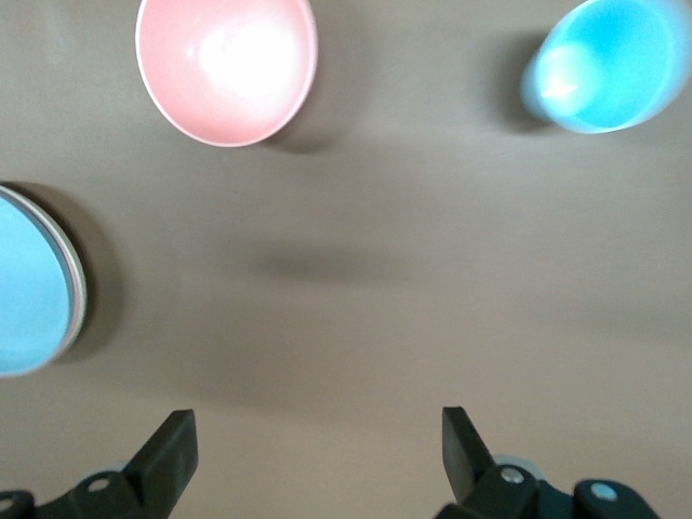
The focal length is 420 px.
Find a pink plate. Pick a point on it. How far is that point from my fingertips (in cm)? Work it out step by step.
Where the fingertips would meet: pixel (321, 413), depth ≈ 16.4 cm
Pink plate: pixel (227, 65), depth ≈ 34.4 cm
Ahead = object depth − fingertip depth = 34.4 − 16.4 = 18.0 cm
Right of the fingertips ≈ -8.9 cm
Down from the fingertips ≈ -22.2 cm
Straight-line distance = √(ahead² + right² + down²) = √(18.0² + (-8.9)² + (-22.2)²) = 29.9 cm
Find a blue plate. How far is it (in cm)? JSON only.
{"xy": [41, 275], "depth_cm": 41.5}
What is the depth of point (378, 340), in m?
0.401
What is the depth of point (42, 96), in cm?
38.4
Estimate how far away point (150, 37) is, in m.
0.310
